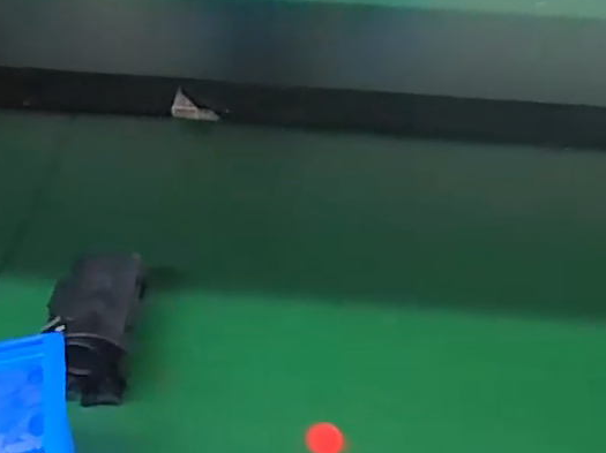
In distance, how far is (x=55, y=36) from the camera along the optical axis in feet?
3.09

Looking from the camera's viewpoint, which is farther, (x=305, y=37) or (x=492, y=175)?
(x=305, y=37)

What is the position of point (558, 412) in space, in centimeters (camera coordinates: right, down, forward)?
(12.5, 9.2, 35.4)

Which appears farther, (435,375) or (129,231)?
(129,231)

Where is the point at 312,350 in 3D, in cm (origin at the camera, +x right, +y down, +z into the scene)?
(0.4, 6.5, 36.8)

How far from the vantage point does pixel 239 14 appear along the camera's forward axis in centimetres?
105.3

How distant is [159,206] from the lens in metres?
0.46

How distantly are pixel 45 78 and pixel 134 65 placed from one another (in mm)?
531

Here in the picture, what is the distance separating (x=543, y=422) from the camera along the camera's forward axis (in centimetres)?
35.0

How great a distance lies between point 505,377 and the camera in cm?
36.1

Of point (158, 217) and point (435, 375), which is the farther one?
point (158, 217)

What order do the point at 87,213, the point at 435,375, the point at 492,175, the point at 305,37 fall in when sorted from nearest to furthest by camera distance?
the point at 435,375 < the point at 87,213 < the point at 492,175 < the point at 305,37

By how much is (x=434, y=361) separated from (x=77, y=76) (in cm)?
32.4

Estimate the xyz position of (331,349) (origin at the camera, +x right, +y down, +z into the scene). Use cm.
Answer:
(1.5, 6.5, 36.8)

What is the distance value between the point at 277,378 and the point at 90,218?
16.6cm

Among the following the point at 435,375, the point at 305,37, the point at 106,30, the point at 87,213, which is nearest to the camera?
the point at 435,375

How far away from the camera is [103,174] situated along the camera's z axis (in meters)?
0.46

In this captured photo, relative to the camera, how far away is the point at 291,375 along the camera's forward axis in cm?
35.6

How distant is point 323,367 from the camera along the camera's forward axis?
36.0cm

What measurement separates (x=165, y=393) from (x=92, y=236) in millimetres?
134

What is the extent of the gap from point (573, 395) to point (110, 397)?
0.747 feet

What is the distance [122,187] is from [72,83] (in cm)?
10.5

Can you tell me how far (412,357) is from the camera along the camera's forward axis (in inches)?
14.30
